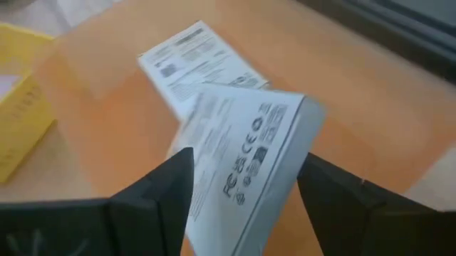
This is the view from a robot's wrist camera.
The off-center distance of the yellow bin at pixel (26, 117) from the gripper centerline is nineteen centimetres to the left.
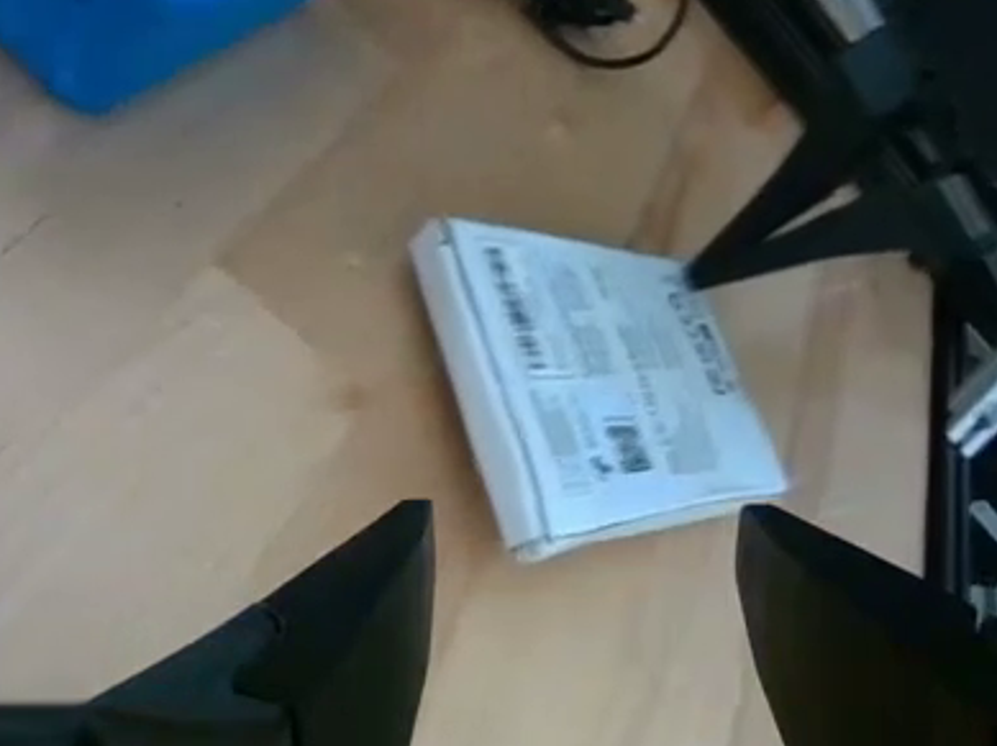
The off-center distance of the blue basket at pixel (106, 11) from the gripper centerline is eight centimetres to the left.
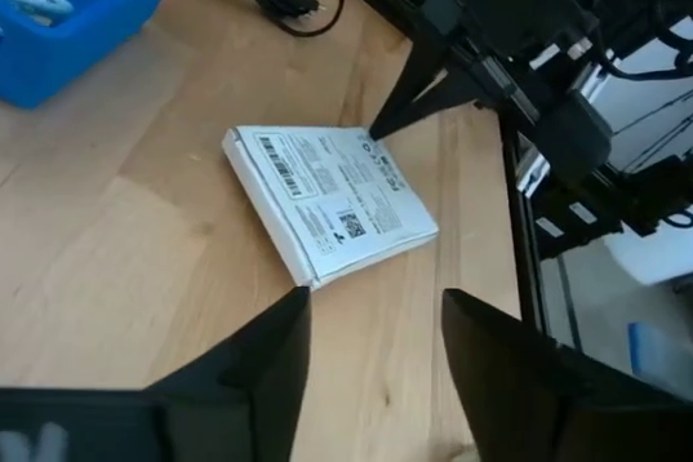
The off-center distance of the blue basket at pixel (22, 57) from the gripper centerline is eleven centimetres to the left.
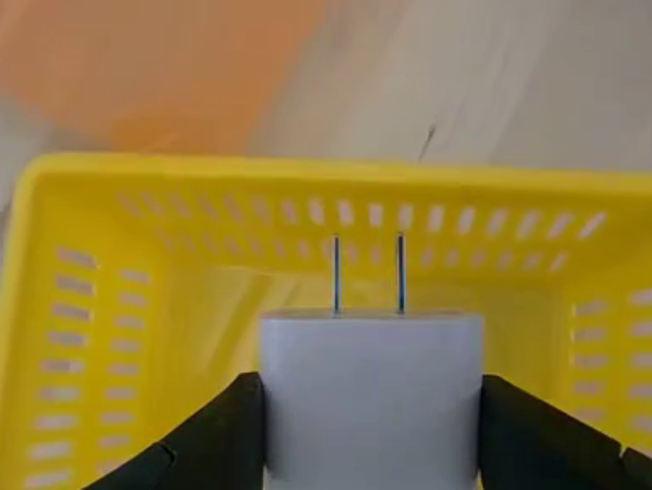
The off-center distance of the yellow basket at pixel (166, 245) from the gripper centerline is five centimetres to the left.
